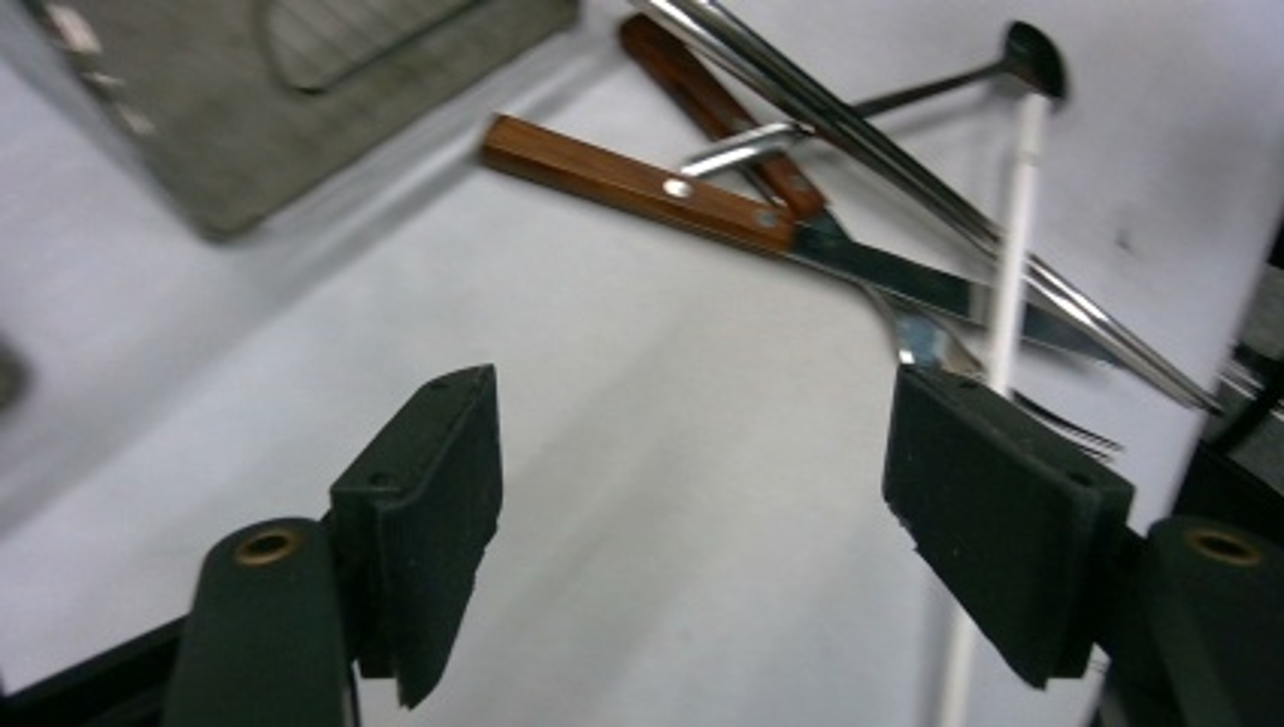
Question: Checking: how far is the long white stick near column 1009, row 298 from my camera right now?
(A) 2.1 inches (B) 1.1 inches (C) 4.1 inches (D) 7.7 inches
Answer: (D) 7.7 inches

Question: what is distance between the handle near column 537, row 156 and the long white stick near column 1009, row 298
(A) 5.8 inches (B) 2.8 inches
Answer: (A) 5.8 inches

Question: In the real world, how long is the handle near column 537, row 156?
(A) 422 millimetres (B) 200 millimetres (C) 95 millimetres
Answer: (C) 95 millimetres

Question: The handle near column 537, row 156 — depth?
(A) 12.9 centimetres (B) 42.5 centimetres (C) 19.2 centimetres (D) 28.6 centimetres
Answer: (C) 19.2 centimetres

